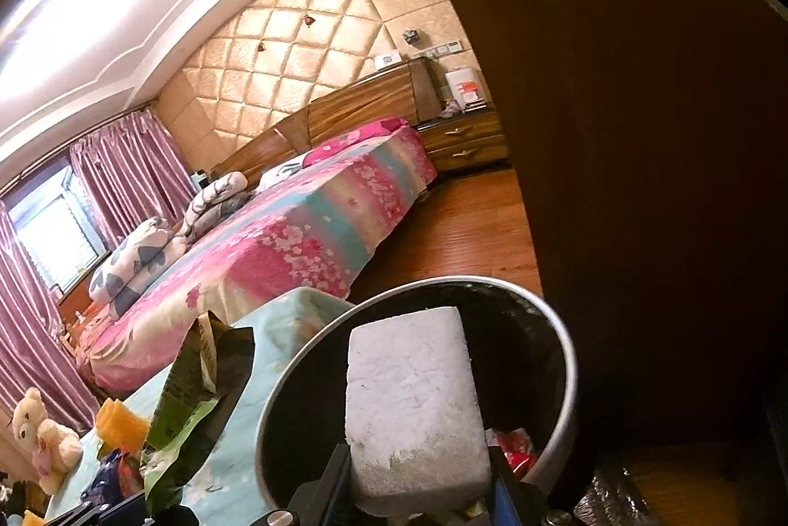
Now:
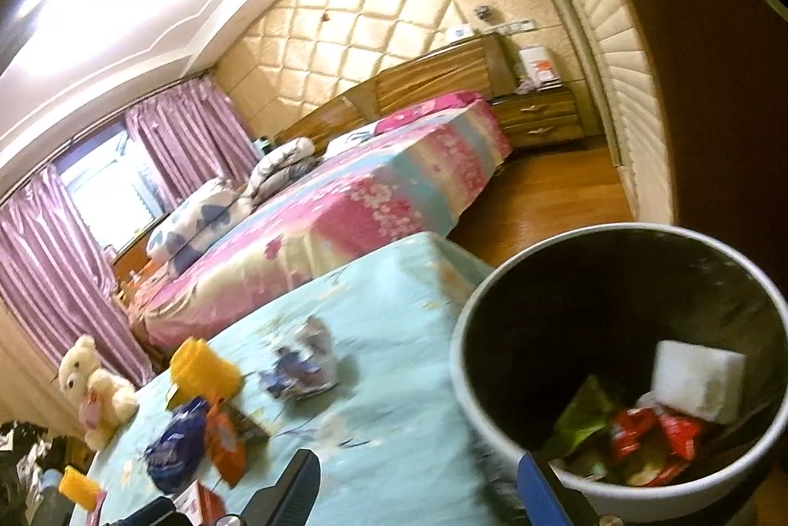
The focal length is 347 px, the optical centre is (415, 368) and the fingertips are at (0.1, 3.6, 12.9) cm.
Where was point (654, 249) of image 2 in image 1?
[466, 299]
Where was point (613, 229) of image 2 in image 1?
[426, 285]
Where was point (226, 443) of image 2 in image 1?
[134, 488]
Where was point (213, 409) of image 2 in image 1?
[121, 462]
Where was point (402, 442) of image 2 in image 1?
[240, 490]
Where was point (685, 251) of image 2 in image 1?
[494, 299]
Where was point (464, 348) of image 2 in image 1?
[266, 421]
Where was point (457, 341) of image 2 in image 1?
[264, 411]
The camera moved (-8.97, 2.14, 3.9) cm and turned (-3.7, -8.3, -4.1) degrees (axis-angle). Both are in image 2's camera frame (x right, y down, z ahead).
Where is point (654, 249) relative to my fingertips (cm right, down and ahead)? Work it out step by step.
Same point in image 1: (466, 299)
Lens distortion: too large to triangulate
Depth ≈ 17.9 cm
Right of the camera ≈ 15.8 cm
Down from the camera ≈ -7.9 cm
From the fingertips = (right, down, depth) - fingertips = (15.8, -7.9, 17.9) - (0.1, 3.6, 12.9) = (15.7, -11.5, 5.0) cm
Would closing now pinch that exact spot? no
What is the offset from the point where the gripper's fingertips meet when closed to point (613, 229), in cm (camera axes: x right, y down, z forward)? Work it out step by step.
Same point in image 1: (426, 285)
Lens distortion: too large to triangulate
Depth ≈ 18.8 cm
Right of the camera ≈ 13.0 cm
Down from the camera ≈ -9.2 cm
From the fingertips = (right, down, depth) - fingertips = (13.0, -9.2, 18.8) - (0.1, 3.6, 12.9) = (12.9, -12.8, 5.9) cm
Would closing now pinch that exact spot? no
